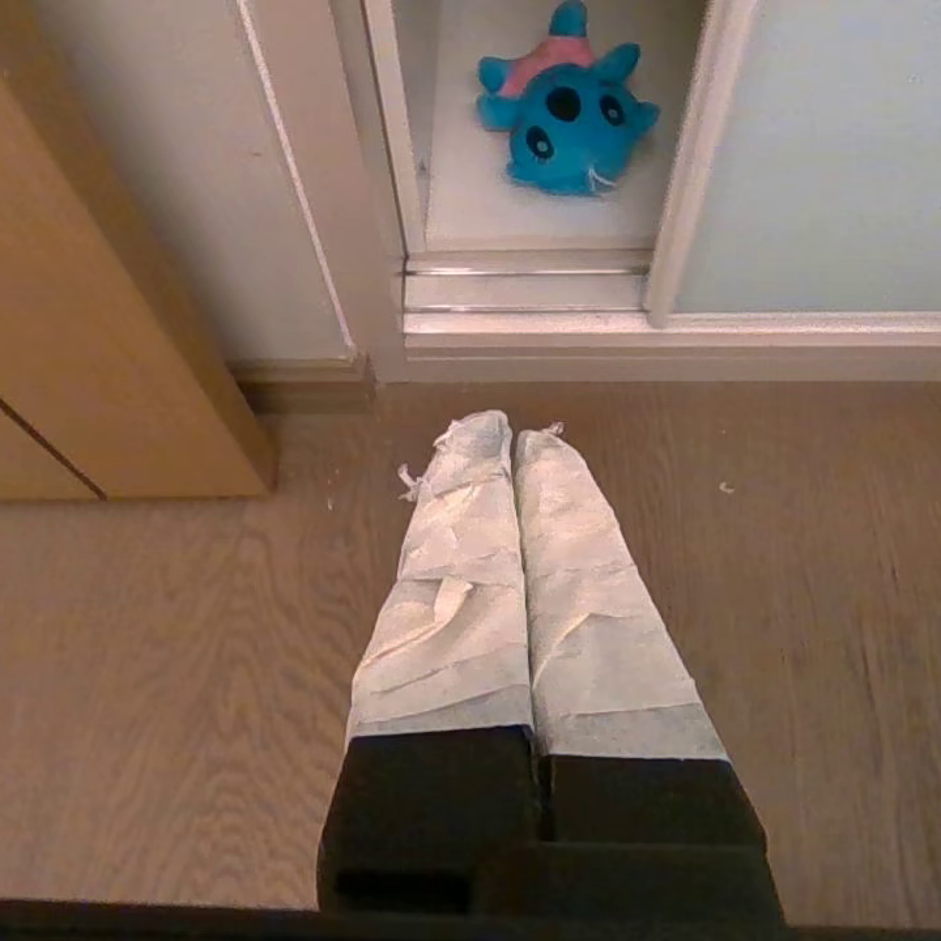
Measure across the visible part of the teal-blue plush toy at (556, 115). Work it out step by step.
Physical size ~ 15.7 cm
Endpoints: (509, 150), (638, 58)
Size in pixels = sqrt((638 - 509)**2 + (150 - 58)**2) = 158 px
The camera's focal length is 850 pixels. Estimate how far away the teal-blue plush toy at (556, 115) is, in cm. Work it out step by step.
Distance from the camera = focal length * physical size / size in pixels = 850 * 15.7 / 158 = 84.5 cm
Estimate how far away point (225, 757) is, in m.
0.732
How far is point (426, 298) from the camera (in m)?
0.820
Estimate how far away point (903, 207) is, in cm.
64.0
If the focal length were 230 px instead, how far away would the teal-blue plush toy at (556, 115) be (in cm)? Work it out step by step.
Distance from the camera = focal length * physical size / size in pixels = 230 * 15.7 / 158 = 22.9 cm
